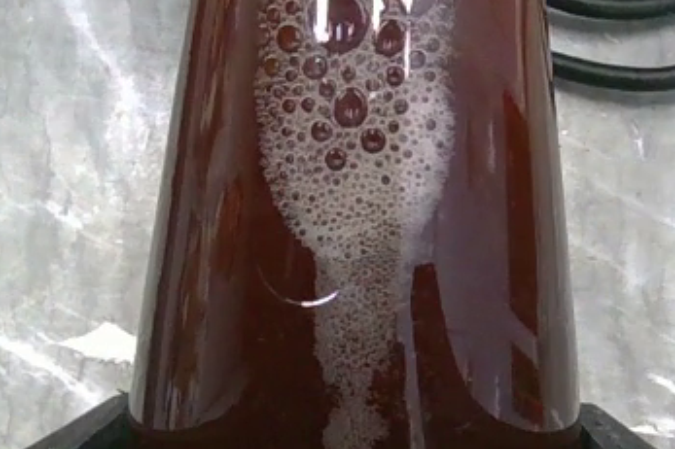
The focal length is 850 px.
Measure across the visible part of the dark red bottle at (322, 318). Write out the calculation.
Actual size ≈ 5.6 cm
Edges: (146, 318), (570, 318)
Size in pixels = 570 − 146 = 424 px
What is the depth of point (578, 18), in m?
0.20
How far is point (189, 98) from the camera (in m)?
0.10
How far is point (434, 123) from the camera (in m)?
0.10
